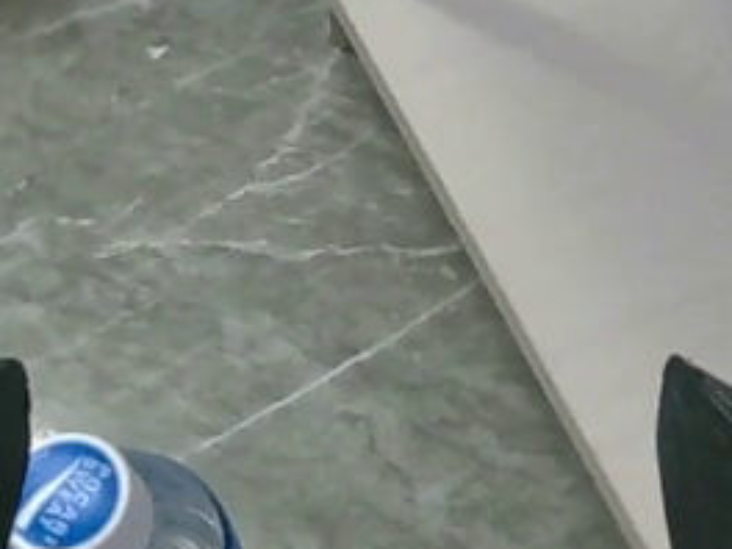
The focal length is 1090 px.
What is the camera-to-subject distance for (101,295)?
1.643ft

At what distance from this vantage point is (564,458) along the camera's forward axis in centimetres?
45.7

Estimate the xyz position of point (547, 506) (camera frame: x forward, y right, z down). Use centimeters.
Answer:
(44.6, 7.4, 9.4)

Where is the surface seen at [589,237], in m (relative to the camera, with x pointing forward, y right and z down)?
(0.437, 0.090, -0.015)

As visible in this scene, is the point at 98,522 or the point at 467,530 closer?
the point at 98,522

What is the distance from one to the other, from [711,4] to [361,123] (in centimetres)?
17.7

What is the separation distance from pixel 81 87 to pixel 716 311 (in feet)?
1.108

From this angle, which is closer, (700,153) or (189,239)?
(700,153)

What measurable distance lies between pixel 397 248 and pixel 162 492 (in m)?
0.264

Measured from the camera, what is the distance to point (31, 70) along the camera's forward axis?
1.878 ft

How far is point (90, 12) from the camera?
0.594 m

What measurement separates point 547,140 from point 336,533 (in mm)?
186

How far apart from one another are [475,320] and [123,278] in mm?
163

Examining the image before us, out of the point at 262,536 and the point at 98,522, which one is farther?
the point at 262,536

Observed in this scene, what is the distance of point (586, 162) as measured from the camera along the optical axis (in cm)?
45.7

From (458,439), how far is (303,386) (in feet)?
0.232

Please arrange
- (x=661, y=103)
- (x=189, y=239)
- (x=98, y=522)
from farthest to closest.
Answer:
(x=189, y=239), (x=661, y=103), (x=98, y=522)

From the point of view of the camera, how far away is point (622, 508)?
1.250 feet

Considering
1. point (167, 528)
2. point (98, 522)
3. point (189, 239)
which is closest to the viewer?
point (98, 522)

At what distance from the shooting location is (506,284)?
0.427m

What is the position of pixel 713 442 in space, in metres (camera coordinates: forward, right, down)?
(0.122, 0.039, 0.019)

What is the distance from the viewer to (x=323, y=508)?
448mm

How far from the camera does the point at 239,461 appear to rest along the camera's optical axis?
0.459 metres
